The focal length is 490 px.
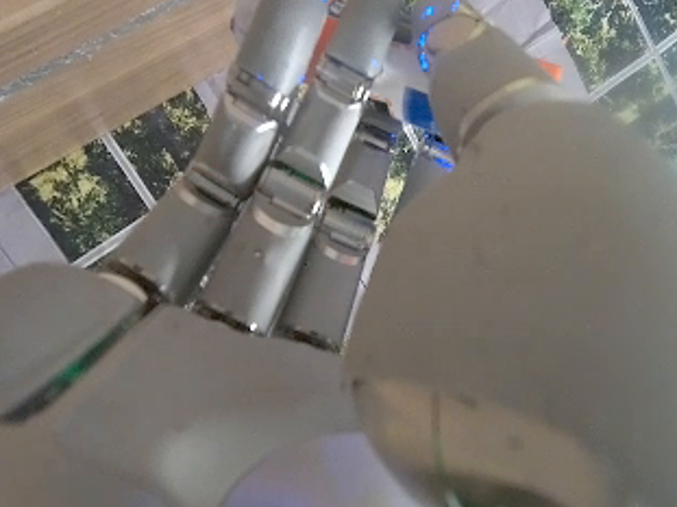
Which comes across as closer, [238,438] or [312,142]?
[238,438]

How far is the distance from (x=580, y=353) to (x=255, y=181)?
77mm

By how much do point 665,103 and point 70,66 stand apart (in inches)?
31.87

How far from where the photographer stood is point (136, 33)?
38.2cm

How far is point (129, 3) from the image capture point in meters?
0.328

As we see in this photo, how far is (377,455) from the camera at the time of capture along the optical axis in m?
0.059

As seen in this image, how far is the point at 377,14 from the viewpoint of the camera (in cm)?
11.3

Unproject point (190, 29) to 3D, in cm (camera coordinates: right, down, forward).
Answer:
(-13.1, -18.6, 43.4)

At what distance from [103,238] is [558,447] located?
0.668m

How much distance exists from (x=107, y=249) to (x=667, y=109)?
33.33 inches

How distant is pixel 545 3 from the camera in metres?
0.684

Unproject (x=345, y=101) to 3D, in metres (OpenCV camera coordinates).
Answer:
(0.002, -0.033, 0.112)

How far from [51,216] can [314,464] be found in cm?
66.8

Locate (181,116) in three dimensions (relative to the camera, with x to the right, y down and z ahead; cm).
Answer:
(-19.8, -16.3, 62.7)

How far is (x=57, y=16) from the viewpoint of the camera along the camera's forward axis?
0.297 m

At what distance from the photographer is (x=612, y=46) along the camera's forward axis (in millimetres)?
707

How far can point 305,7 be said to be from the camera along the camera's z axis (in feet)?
0.348

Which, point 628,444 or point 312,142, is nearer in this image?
point 628,444

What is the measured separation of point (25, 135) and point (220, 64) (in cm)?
22.5

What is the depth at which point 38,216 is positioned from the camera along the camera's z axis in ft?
2.039

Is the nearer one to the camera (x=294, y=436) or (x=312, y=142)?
(x=294, y=436)
